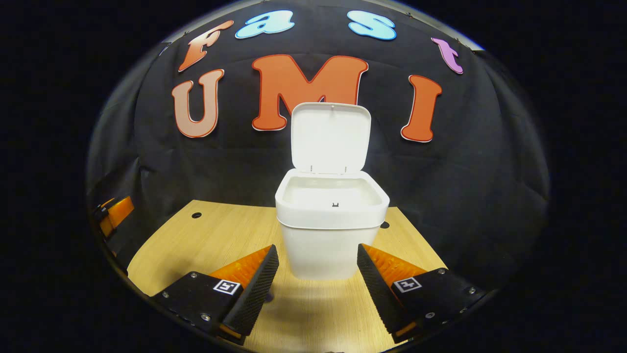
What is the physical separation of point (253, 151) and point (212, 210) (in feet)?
1.28

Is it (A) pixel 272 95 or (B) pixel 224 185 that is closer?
(A) pixel 272 95

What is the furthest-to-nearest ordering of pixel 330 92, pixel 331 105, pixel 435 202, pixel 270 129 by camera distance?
pixel 435 202 > pixel 270 129 > pixel 330 92 > pixel 331 105

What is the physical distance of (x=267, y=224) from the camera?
1.833 ft

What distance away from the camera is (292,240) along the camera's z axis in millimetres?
244

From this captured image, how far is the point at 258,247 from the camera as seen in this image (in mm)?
437

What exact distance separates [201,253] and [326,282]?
394 mm

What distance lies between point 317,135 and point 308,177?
11.7 cm

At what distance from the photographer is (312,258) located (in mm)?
263

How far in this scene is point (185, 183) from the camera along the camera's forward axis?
59.3cm

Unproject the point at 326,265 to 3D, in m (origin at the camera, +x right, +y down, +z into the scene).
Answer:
(0.024, 0.193, 0.274)

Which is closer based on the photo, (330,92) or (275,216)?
(330,92)

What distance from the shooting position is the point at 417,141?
0.47 m

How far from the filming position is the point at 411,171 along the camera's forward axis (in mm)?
551

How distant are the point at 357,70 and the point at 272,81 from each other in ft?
0.83

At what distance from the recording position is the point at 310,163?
0.38 meters

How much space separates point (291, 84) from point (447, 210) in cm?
85.6

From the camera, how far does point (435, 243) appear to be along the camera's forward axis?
591 millimetres

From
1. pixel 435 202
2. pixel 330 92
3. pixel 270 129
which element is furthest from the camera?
pixel 435 202

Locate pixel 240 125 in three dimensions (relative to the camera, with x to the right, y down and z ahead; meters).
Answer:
(-0.242, -0.206, 0.444)

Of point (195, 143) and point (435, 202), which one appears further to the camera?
point (435, 202)

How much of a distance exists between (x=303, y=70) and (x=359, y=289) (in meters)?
0.68

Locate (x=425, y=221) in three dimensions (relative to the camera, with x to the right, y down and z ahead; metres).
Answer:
(0.555, 0.230, 0.621)
